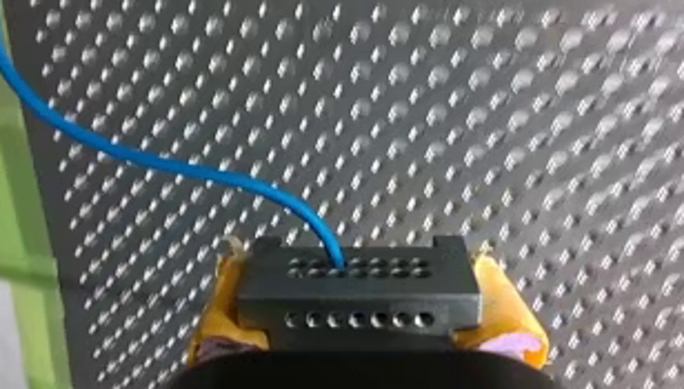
Input: Can you tell how far the spot at pixel (398, 285) is from the camera? Give it in centimetres.
Output: 11.1cm
Input: Of the spot at pixel (174, 176) and the black connector at (363, 303), which one is farther from the camera?
Output: the spot at pixel (174, 176)
Input: The spot at pixel (647, 143) and the spot at pixel (536, 352): which is further from the camera?
Output: the spot at pixel (647, 143)
Input: Tell me if the spot at pixel (616, 332) is beyond 62cm from the camera.
Output: no
Input: quick check: the spot at pixel (29, 210) or the spot at pixel (660, 78) closer to cam?
Output: the spot at pixel (660, 78)
